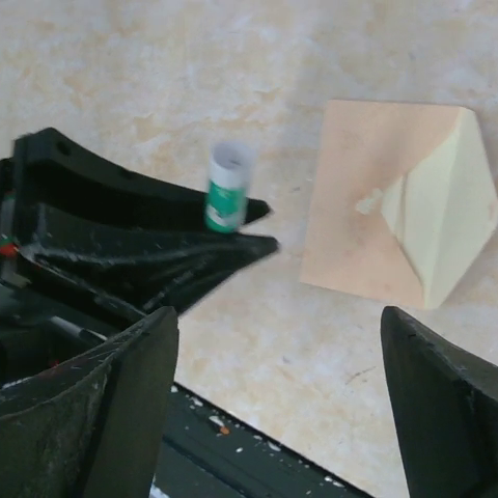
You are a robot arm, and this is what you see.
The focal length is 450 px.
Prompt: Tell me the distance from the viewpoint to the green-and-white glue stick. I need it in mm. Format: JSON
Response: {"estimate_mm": 196}

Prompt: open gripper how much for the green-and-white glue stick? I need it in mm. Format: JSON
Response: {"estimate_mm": 18}

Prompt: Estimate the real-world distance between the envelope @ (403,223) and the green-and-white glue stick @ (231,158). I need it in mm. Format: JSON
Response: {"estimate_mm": 208}

